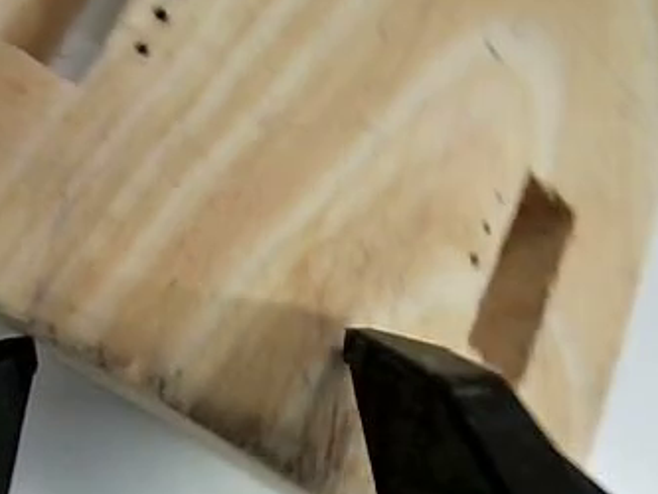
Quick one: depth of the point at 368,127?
11.6 cm.
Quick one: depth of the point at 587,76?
14.6 cm.
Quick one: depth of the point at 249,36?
10.7 cm.
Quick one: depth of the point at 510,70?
13.5 cm.
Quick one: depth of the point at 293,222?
10.6 cm.
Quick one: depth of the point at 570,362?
13.3 cm.
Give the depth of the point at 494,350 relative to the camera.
13.0 cm.
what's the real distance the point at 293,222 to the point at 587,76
8.0 cm.
